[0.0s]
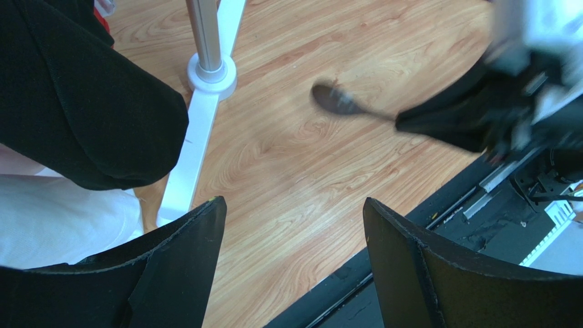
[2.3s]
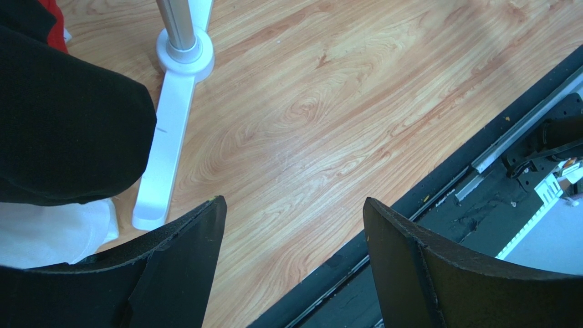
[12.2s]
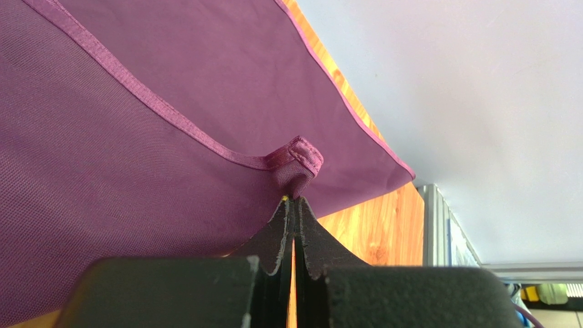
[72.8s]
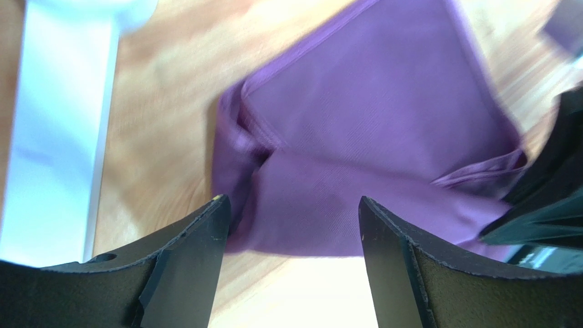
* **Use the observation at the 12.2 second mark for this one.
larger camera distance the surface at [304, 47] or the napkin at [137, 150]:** The surface at [304, 47]
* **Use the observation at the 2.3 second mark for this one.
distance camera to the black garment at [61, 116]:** 10.8 cm
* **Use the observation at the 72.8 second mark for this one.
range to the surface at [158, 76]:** 15.4 cm
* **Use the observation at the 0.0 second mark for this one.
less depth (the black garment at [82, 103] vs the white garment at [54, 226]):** The black garment
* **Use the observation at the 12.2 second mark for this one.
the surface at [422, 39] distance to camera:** 36.4 cm
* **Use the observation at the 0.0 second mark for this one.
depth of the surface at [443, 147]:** 43.3 cm
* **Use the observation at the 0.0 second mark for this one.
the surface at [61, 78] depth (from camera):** 10.3 cm
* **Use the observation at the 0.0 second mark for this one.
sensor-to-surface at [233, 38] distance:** 36.8 cm
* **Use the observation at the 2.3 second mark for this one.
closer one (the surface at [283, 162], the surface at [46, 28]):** The surface at [46, 28]
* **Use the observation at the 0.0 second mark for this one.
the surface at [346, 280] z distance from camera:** 38.4 cm
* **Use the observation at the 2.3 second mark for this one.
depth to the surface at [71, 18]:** 30.2 cm
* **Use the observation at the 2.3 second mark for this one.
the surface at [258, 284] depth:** 33.0 cm
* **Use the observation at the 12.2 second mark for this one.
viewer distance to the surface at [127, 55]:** 15.2 cm
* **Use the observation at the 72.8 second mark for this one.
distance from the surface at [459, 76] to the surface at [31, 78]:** 26.7 cm
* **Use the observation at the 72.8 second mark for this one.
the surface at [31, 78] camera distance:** 11.8 cm
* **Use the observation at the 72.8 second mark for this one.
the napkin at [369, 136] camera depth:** 20.6 cm
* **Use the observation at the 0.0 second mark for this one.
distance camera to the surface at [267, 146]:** 37.3 cm
